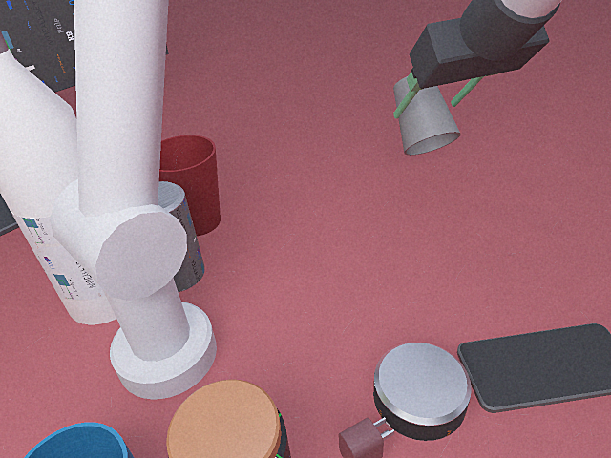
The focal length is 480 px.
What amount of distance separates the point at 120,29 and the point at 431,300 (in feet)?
1.346

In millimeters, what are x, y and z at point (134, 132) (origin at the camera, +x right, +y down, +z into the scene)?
(-121, -68, 342)

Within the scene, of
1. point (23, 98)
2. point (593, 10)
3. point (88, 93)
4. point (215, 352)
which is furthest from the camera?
point (593, 10)

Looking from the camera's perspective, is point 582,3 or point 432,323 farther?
point 582,3

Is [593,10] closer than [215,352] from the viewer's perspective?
No

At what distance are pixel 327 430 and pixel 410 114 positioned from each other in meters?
0.417

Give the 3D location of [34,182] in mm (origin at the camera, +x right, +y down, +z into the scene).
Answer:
(-242, -41, 432)

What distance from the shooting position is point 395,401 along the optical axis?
417mm

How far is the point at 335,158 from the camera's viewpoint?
79.6cm

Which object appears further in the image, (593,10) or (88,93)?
(593,10)

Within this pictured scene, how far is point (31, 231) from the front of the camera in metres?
0.468

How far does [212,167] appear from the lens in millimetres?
614

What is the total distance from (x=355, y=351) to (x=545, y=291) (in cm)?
23.1

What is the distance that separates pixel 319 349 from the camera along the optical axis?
0.506 metres

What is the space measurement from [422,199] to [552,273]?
19.9 cm

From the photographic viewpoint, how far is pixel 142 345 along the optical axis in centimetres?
45.1

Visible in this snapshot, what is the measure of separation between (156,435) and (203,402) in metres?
0.139

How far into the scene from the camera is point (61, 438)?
365 millimetres

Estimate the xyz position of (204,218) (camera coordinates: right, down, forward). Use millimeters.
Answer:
(-135, -15, 647)

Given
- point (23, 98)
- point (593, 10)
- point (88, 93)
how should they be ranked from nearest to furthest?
point (88, 93)
point (23, 98)
point (593, 10)

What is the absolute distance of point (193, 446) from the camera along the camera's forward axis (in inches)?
12.48

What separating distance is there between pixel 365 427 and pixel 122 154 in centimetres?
28.6

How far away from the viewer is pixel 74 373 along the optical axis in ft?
1.649
